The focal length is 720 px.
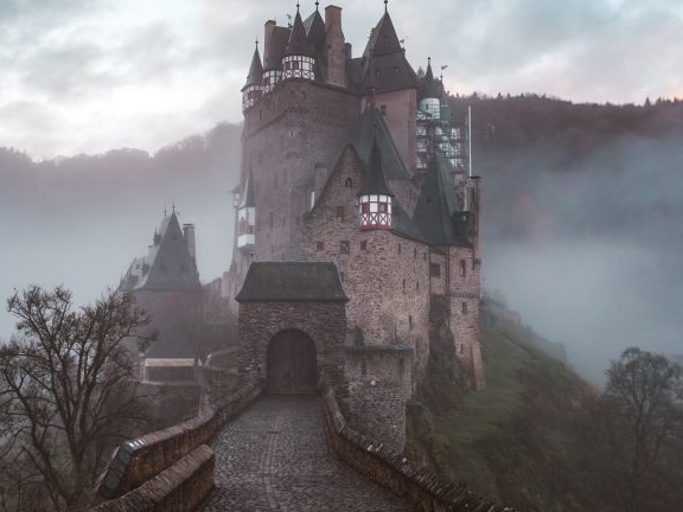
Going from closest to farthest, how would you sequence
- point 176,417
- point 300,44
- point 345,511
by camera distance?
point 345,511
point 176,417
point 300,44

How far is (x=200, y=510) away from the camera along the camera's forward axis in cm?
1160

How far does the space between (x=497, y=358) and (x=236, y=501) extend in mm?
44894

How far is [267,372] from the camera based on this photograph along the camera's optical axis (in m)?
29.3

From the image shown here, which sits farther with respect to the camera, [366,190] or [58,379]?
[366,190]

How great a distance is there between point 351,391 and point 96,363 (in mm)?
9945

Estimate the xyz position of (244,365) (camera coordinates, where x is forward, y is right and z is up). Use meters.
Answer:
(28.90, -3.86, -4.38)

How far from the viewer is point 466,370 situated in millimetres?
47906

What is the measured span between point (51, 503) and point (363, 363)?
41.3 ft

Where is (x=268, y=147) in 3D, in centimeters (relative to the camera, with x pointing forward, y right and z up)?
(5836, -594, 888)

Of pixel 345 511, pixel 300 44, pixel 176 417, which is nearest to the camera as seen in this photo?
pixel 345 511

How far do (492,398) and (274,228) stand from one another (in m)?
21.3

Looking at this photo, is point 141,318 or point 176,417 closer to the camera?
point 176,417

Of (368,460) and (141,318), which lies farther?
(141,318)

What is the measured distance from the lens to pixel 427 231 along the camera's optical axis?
49.3 m

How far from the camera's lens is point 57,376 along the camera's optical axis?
25.3 m

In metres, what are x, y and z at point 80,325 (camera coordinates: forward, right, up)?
(25.65, -9.26, -2.44)

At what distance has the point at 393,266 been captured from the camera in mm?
42015

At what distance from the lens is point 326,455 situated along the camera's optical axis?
16798mm

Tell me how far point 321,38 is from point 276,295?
37.7 metres

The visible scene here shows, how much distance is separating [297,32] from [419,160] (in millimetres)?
14511

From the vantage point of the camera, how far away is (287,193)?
182 ft

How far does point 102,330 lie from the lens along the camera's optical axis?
25.0 meters
